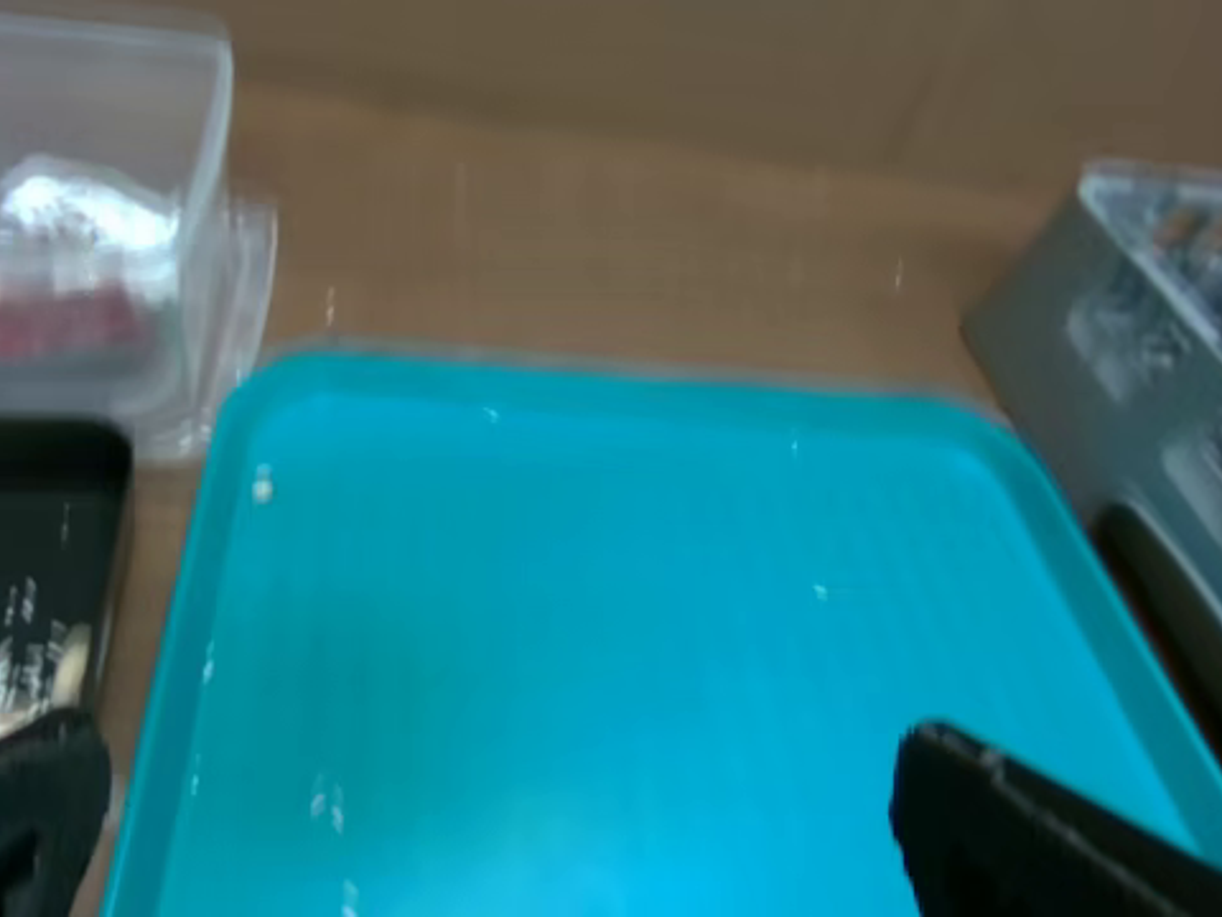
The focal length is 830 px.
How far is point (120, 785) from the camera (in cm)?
27.8
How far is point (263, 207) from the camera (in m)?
0.49
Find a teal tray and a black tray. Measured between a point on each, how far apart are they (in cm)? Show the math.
Teal tray: at (589, 607), depth ≈ 34.9 cm
Black tray: at (11, 482), depth ≈ 33.7 cm
Difference across the image ≈ 24.4 cm
Depth difference = 34.9 - 33.7 = 1.2 cm
Total distance = √(difference across the image² + depth difference²) = √(24.4² + 1.2²) = 24.4 cm
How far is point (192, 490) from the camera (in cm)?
35.7
